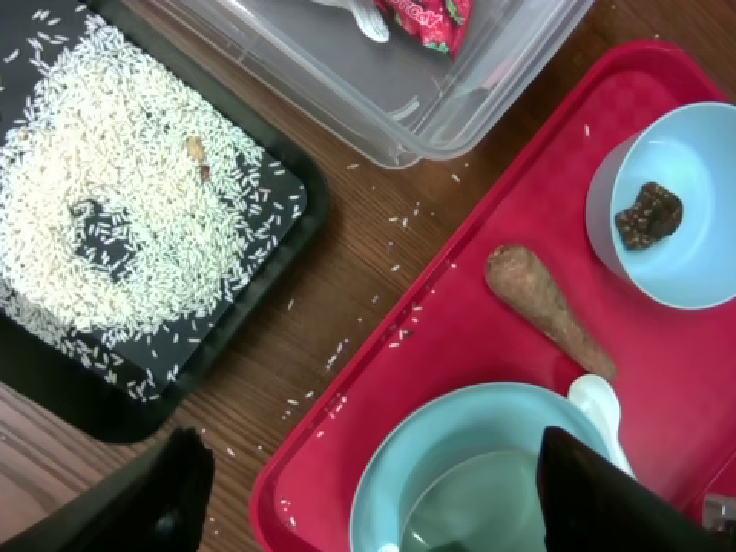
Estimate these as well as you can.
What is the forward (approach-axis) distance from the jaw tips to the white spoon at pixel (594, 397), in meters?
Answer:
0.193
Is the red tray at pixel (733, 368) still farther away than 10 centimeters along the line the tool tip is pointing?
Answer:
Yes.
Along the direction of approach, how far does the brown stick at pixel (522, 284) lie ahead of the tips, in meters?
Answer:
0.192
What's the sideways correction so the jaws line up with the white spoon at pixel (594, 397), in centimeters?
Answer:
14.8 right
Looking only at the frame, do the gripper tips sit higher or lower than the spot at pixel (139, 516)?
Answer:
Higher.
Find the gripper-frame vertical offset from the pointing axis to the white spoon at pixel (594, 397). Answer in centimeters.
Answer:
14.7 down
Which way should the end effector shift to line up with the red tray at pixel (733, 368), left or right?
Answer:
right
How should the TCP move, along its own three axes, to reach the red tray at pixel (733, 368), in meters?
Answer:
0.264 right; 0.147 down; 0.226 forward
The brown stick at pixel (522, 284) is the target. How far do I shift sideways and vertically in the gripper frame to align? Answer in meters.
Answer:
0.087 right; 0.061 down
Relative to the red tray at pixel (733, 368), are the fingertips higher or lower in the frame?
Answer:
Lower.
